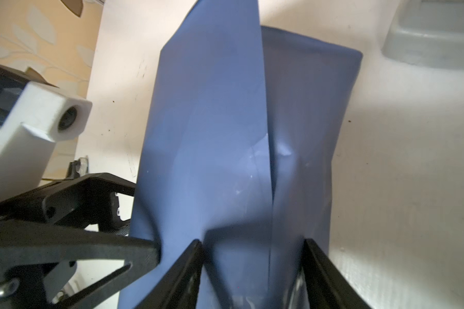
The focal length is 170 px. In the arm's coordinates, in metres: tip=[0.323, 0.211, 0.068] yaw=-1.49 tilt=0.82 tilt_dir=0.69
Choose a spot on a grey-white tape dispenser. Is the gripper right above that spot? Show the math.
Grey-white tape dispenser: at (442, 34)
Where the gripper would land: (251, 250)
Offset right in the picture ≈ 0.097 m
Offset up in the picture ≈ 0.106 m
Picture right, in the arm's axes = (cos(yaw), sin(yaw)) = (cos(-1.49), sin(-1.49)) = (0.081, -0.997)
Picture up, in the arm's axes = (-sin(yaw), cos(yaw)) = (0.997, 0.081)
Move = offset right × picture right + offset up × picture up = 0.097 × (0.081, -0.997) + 0.106 × (0.997, 0.081) = (0.114, -0.088) m
New position = tip + move = (0.323, 0.211) + (0.114, -0.088) = (0.437, 0.123) m
Distance to move = √(0.114² + (-0.088)²) = 0.144 m
Lined up (within 0.02 m)? 0.144 ≥ 0.02, so no
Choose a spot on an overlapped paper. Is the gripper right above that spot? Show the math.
Overlapped paper: at (214, 134)
Where the gripper would land: (251, 250)
Offset right in the picture ≈ -0.008 m
Offset up in the picture ≈ 0.058 m
Picture right, in the arm's axes = (cos(yaw), sin(yaw)) = (cos(-1.49), sin(-1.49)) = (0.081, -0.997)
Picture up, in the arm's axes = (-sin(yaw), cos(yaw)) = (0.997, 0.081)
Move = offset right × picture right + offset up × picture up = -0.008 × (0.081, -0.997) + 0.058 × (0.997, 0.081) = (0.057, 0.013) m
New position = tip + move = (0.323, 0.211) + (0.057, 0.013) = (0.380, 0.224) m
Distance to move = √(0.057² + 0.013²) = 0.058 m
Lined up (within 0.02 m)? 0.058 ≥ 0.02, so no
